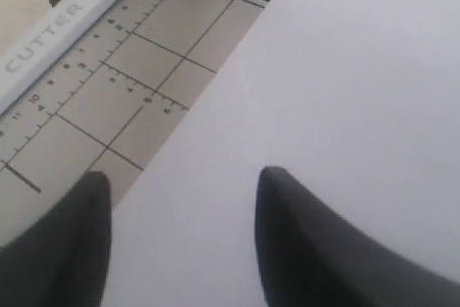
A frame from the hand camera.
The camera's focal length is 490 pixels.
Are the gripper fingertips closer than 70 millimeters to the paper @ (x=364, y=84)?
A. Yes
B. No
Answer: B. No
